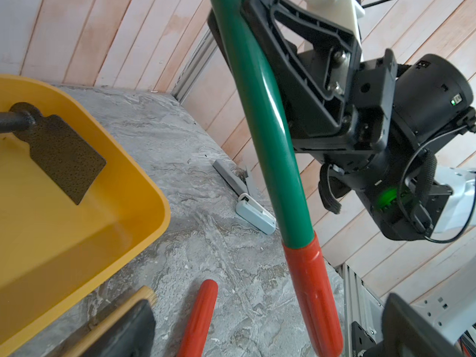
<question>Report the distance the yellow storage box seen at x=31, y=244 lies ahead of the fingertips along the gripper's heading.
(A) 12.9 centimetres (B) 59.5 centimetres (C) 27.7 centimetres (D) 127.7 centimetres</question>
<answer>(A) 12.9 centimetres</answer>
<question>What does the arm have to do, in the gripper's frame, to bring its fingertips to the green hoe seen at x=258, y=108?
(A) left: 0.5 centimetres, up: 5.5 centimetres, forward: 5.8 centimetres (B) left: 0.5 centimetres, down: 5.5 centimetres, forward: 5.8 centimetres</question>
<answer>(A) left: 0.5 centimetres, up: 5.5 centimetres, forward: 5.8 centimetres</answer>
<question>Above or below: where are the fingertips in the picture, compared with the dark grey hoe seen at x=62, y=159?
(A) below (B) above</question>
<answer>(A) below</answer>
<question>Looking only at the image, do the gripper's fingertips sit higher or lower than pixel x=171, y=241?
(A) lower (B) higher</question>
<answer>(A) lower</answer>
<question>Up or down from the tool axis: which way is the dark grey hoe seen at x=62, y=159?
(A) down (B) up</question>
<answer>(A) down</answer>
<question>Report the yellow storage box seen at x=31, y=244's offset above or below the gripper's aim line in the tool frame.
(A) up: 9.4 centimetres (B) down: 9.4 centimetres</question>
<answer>(B) down: 9.4 centimetres</answer>
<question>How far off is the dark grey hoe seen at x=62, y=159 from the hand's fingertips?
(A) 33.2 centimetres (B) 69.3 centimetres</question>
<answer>(A) 33.2 centimetres</answer>
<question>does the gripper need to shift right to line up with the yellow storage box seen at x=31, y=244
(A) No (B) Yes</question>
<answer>(A) No</answer>
